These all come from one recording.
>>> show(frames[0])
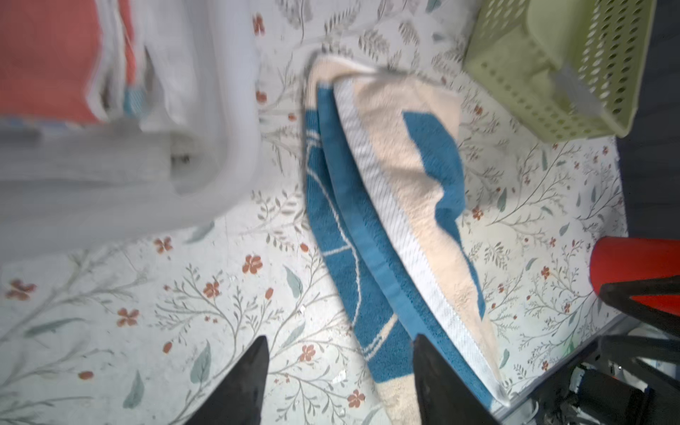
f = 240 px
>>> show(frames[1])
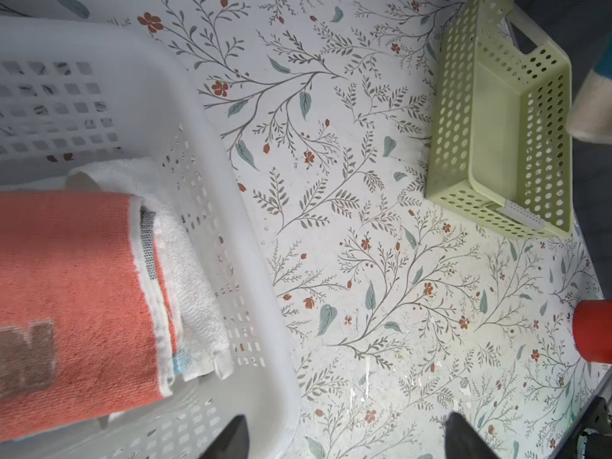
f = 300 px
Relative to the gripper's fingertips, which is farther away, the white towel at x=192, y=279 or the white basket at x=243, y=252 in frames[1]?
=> white towel
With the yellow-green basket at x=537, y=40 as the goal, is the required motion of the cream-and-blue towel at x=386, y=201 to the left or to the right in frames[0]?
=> right
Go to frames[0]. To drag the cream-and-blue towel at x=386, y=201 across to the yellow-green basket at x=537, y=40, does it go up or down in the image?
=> up
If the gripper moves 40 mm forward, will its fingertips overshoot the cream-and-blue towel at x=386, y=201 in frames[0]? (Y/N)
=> N
